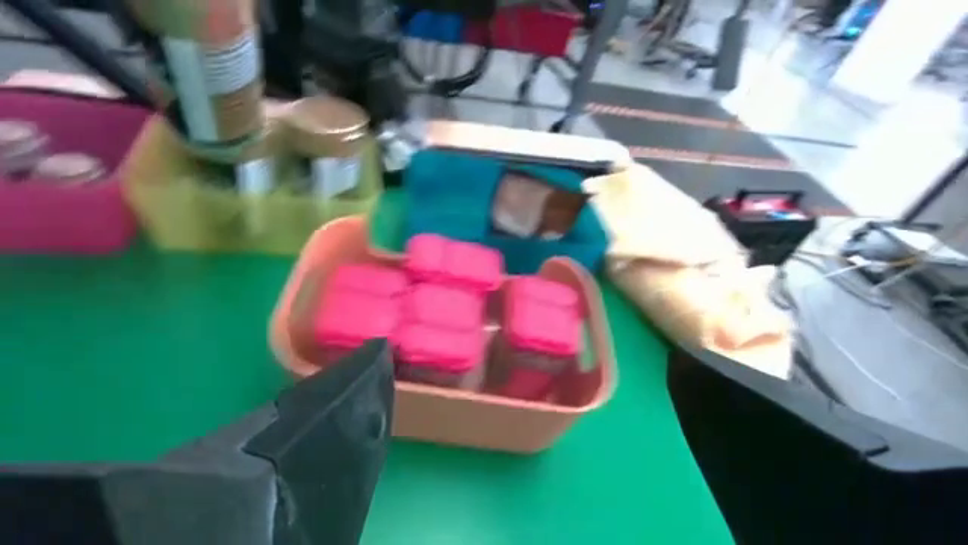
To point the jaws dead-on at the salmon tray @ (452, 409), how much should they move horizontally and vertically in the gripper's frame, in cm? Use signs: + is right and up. (-3.4, -11.7)
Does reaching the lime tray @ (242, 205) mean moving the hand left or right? left
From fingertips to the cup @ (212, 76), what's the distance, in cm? 26.6
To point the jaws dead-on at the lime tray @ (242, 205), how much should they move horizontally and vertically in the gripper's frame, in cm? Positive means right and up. (-20.8, -2.6)
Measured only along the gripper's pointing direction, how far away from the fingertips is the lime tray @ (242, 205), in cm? 28.0
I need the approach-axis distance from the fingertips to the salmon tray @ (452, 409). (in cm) 14.3
